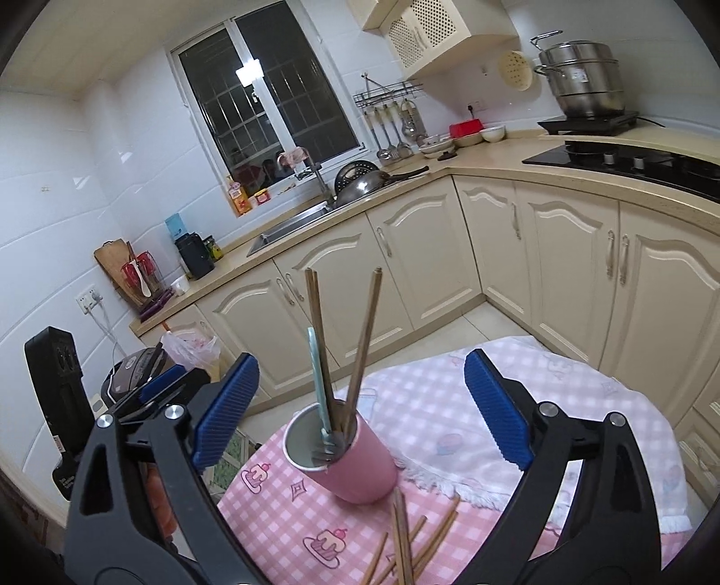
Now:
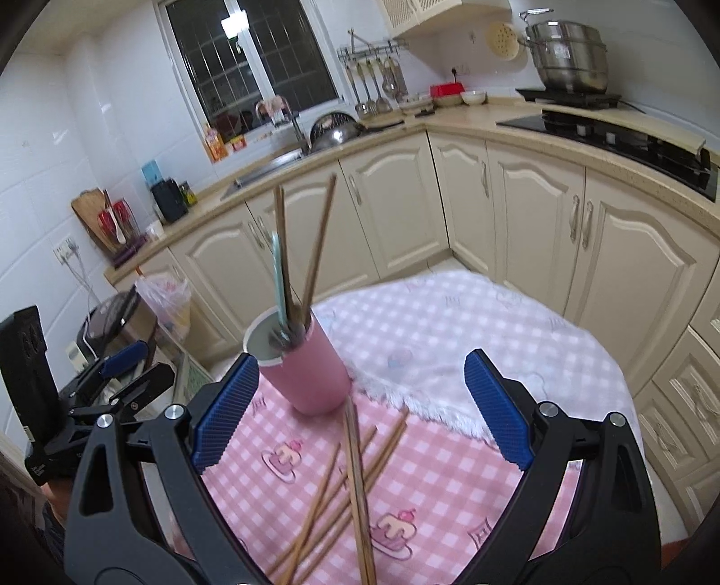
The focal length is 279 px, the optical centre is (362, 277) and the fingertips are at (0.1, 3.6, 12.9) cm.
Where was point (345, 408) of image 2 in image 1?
[393, 498]
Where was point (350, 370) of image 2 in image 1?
[398, 460]
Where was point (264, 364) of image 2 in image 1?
[308, 469]
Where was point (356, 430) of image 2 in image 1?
[404, 519]
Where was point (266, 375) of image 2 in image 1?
[309, 476]
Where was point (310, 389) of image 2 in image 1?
[355, 481]
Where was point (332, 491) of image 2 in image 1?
[379, 578]
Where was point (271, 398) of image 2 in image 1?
[312, 485]
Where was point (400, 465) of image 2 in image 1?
[450, 552]
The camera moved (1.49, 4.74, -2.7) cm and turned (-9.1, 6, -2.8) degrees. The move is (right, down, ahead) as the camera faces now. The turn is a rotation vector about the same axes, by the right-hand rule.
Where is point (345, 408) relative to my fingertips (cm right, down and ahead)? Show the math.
In image 1: (393, 498)
Lens distortion: too large to triangulate
Estimated depth ≈ 28.4 cm
Right of the camera ≈ -1.9 cm
Down from the camera ≈ 14.6 cm
From the fingertips = (right, down, depth) - fingertips = (-1.9, 14.6, 28.4) - (0.1, 3.6, 12.9) = (-2.0, 11.0, 15.5) cm
Would closing now pinch that exact spot? no
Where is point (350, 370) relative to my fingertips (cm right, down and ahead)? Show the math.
In image 1: (398, 460)
Lens distortion: too large to triangulate
Estimated depth ≈ 31.3 cm
Right of the camera ≈ -1.4 cm
Down from the camera ≈ 10.9 cm
From the fingertips = (right, down, depth) - fingertips = (-1.4, 10.9, 31.3) - (0.1, 3.6, 12.9) = (-1.5, 7.3, 18.4) cm
Would closing now pinch that exact spot? no
